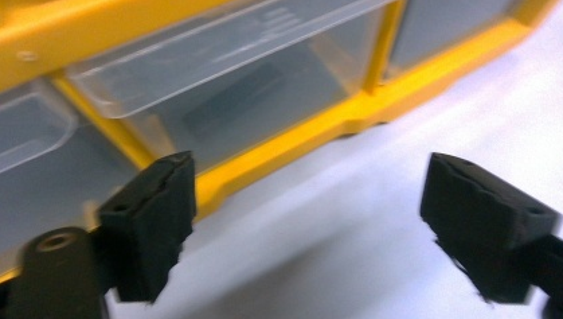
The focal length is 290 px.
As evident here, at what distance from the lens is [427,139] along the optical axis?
0.584ft

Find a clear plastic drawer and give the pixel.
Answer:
[219, 72]

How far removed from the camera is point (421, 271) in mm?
143

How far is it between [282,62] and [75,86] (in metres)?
0.069

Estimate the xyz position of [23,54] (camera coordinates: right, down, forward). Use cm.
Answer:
(-5.7, -2.3, 6.5)

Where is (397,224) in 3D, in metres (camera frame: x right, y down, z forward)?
(0.062, 0.034, 0.155)

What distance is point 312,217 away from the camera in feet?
0.522

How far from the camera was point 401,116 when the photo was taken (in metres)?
0.188

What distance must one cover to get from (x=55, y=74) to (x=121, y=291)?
0.056 m

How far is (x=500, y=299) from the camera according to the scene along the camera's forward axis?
0.228 ft

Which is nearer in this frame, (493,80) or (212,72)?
(212,72)

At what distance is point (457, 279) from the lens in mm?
140

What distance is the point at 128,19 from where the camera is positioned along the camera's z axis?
0.070 meters

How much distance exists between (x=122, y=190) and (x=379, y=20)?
117 millimetres

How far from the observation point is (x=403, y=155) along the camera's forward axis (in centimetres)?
17.4

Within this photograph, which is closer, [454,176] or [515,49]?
[454,176]

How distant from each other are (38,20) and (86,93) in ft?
0.059
